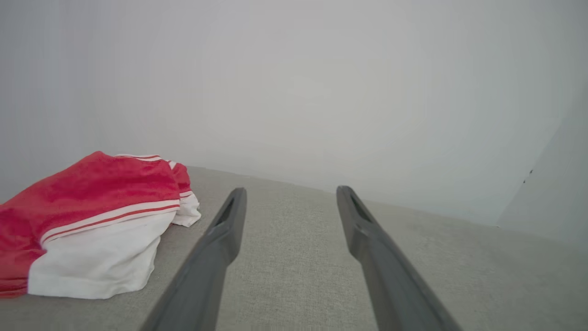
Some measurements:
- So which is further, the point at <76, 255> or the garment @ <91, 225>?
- The more distant is the garment @ <91, 225>.
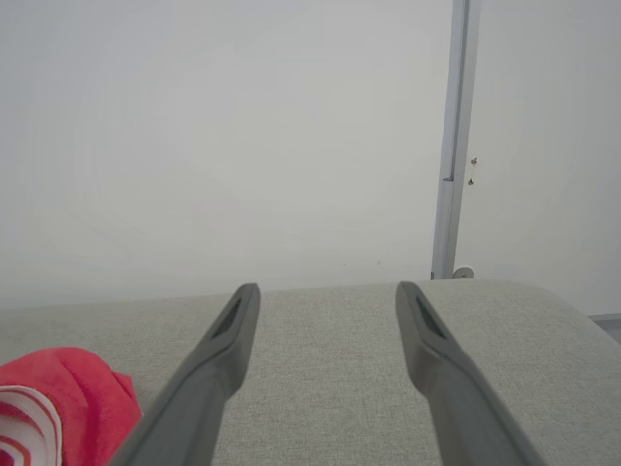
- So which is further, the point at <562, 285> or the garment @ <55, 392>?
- The more distant is the point at <562, 285>.
